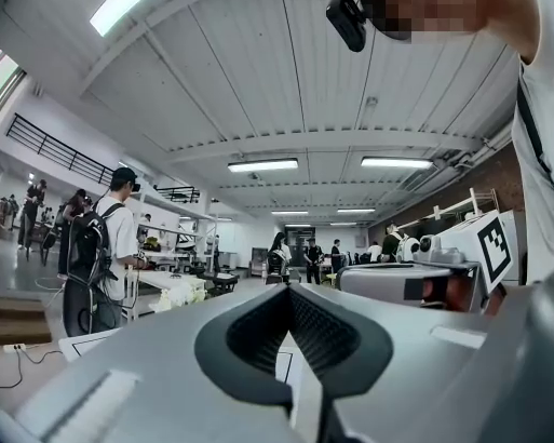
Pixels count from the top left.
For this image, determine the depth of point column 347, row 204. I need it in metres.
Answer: About 4.773 m.
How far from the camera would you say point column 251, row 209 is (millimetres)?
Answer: About 4990 mm.
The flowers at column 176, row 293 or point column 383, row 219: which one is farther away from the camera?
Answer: Point column 383, row 219.
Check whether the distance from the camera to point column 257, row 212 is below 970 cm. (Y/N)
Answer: Y.
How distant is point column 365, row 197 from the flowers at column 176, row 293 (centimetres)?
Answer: About 517.2 cm.
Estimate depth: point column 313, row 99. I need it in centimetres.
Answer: About 160.6 cm.
